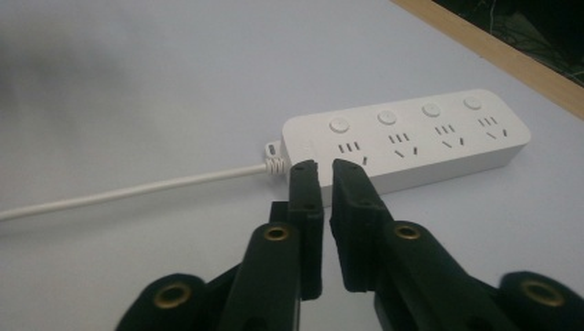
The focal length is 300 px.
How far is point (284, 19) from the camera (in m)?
0.377
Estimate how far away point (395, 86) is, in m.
0.317
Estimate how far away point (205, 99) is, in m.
0.286
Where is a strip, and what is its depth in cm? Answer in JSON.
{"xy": [405, 142], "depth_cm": 22.9}
